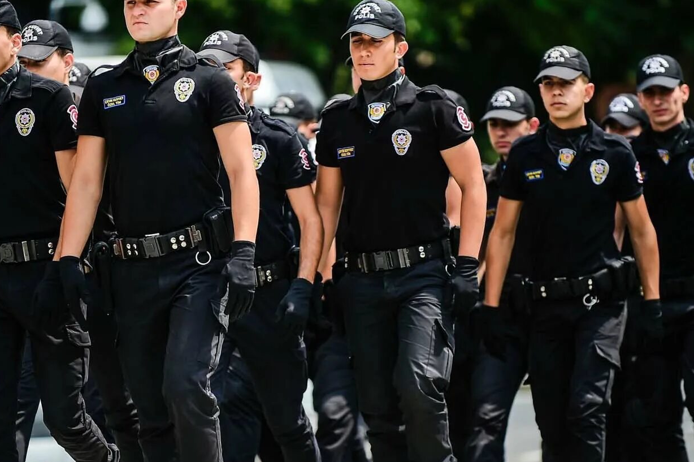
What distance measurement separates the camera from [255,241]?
52.1 feet

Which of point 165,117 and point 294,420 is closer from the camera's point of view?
point 165,117

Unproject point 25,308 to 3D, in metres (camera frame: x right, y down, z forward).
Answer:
(-1.26, 0.30, 14.27)

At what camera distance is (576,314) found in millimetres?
17358

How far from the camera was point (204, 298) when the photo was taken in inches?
544

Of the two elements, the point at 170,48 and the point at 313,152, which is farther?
the point at 313,152

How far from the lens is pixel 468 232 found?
50.5ft

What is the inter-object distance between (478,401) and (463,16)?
73.2ft

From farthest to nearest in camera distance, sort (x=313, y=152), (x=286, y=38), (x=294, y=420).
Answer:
(x=286, y=38) → (x=313, y=152) → (x=294, y=420)

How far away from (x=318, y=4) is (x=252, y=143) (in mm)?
22552

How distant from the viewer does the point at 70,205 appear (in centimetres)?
1407

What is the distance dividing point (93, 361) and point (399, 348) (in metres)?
1.39

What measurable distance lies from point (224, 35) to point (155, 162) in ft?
11.9

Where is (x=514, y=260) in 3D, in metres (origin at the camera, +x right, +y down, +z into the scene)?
(0.86, 0.15, 18.75)

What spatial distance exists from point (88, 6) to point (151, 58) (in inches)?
1031

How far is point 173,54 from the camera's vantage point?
14062 millimetres

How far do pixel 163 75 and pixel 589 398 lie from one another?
3.79 meters

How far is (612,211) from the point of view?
57.4 feet

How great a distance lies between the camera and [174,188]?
45.6 feet

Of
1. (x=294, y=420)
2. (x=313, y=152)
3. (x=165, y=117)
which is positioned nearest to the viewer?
(x=165, y=117)

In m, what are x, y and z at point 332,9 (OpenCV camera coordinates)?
(-0.16, -2.37, 39.21)

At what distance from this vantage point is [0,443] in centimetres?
1426

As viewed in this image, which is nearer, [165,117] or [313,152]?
[165,117]
